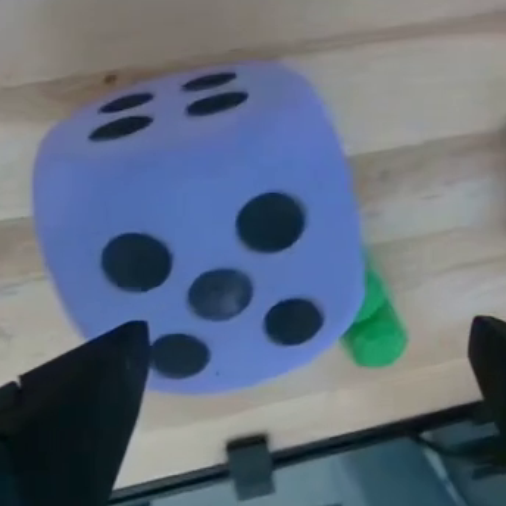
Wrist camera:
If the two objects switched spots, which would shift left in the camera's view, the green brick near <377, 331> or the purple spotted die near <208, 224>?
the green brick
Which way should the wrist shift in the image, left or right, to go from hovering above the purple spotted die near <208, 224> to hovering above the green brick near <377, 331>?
right
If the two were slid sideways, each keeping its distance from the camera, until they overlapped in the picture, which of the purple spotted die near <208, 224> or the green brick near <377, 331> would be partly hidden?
the green brick
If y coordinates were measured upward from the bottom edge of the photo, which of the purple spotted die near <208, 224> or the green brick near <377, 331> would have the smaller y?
the green brick
